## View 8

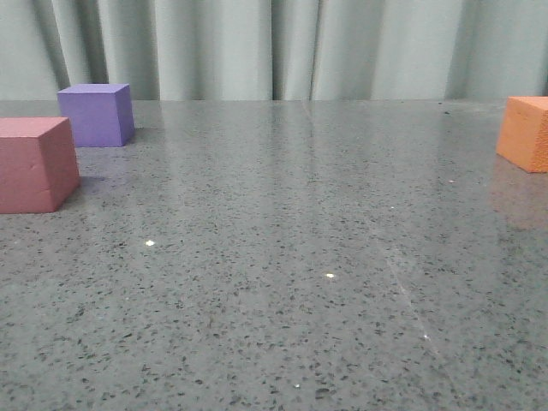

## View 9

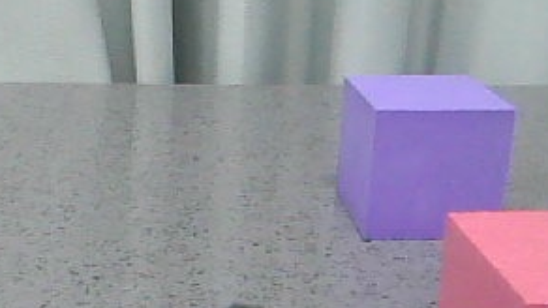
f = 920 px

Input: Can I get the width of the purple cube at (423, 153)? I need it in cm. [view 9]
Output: 7.8 cm
